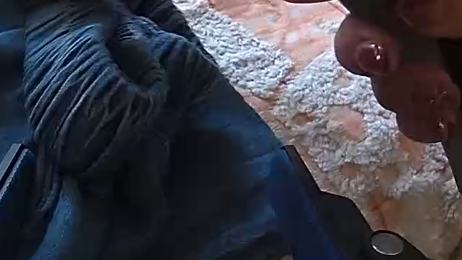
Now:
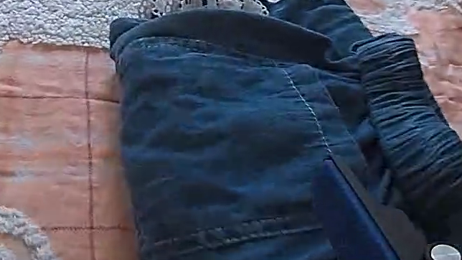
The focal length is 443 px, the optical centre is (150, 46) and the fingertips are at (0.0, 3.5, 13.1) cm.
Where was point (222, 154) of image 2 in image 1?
out of view
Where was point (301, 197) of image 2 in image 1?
out of view
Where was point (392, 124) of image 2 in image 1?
[44, 32]
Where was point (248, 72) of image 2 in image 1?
out of view
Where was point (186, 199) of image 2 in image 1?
out of view
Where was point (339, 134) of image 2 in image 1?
out of view
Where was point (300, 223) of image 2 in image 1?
out of view
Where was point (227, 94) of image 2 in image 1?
out of view
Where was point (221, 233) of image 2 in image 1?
out of view
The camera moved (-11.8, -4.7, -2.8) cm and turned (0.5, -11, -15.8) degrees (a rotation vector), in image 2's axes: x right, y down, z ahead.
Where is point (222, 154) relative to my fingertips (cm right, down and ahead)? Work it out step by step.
In image 1: out of view, so can't triangulate
Estimated depth: about 15.9 cm
Right of the camera: about 2.7 cm
Down from the camera: about 4.0 cm
From the fingertips = (right, down, depth) - fingertips = (2.7, 4.0, 15.9) - (0.0, 3.5, 13.1) = (2.7, 0.5, 2.8) cm
Between the fingers? no
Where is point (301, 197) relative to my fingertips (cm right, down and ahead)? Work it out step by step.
In image 1: out of view, so can't triangulate
Estimated depth: about 14.5 cm
Right of the camera: about 5.4 cm
Down from the camera: about 5.4 cm
From the fingertips = (right, down, depth) - fingertips = (5.4, 5.4, 14.5) - (0.0, 3.5, 13.1) = (5.4, 1.9, 1.4) cm
Between the fingers? no
